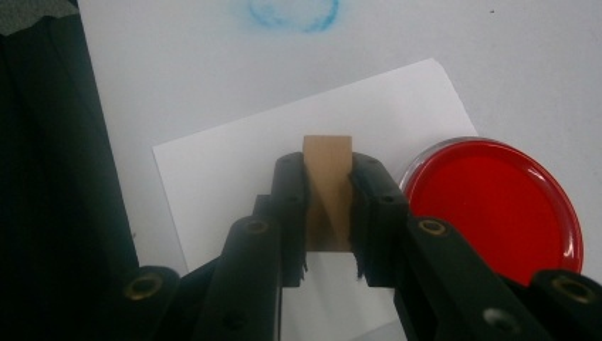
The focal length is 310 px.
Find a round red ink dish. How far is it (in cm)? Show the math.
Pixel: (497, 206)
Edges: (423, 152), (582, 262)
Apparent size = √((582 − 423)² + (262 − 152)²) = 193 px
Actual size ≈ 7.5 cm
Distance = focal length × actual size ÷ apparent size = 310 × 7.5 ÷ 193 = 12.0 cm
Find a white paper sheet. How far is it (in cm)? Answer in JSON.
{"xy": [227, 164], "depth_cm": 13.6}
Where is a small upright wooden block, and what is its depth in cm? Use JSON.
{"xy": [327, 185], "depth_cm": 9.5}
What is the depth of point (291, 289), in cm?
12.4
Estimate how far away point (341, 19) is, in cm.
16.2
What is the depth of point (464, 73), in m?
0.16
